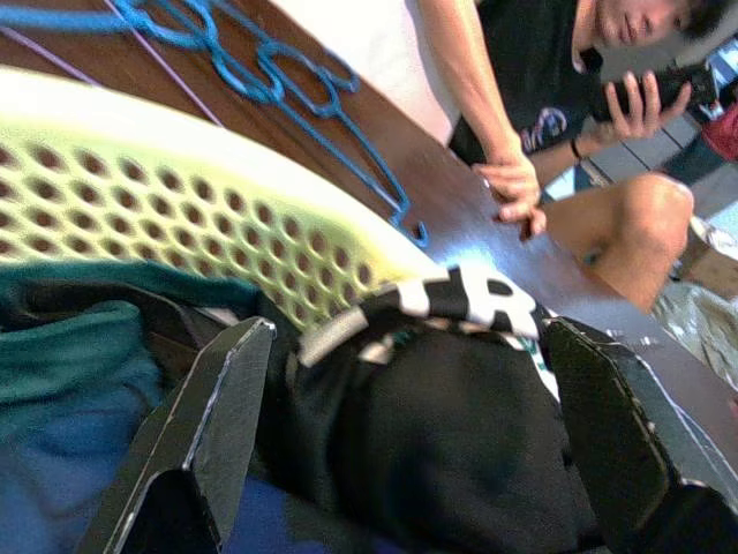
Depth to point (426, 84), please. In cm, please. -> 64.3 centimetres
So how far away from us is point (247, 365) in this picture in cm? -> 9.2 centimetres
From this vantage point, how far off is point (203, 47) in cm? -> 35.4 centimetres
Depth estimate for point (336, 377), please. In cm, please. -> 16.2 centimetres
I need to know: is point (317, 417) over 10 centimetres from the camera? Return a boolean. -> true
